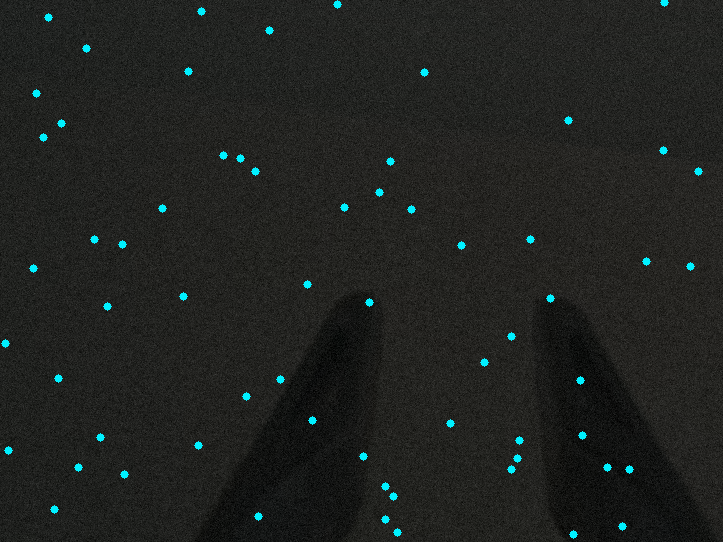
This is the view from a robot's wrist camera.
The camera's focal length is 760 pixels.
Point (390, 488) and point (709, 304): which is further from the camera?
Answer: point (709, 304)
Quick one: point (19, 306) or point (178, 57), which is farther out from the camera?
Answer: point (178, 57)
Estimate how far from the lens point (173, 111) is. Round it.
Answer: 47 centimetres
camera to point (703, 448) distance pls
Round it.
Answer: 26 centimetres
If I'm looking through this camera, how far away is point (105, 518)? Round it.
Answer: 24 centimetres
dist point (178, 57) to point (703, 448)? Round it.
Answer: 62 centimetres
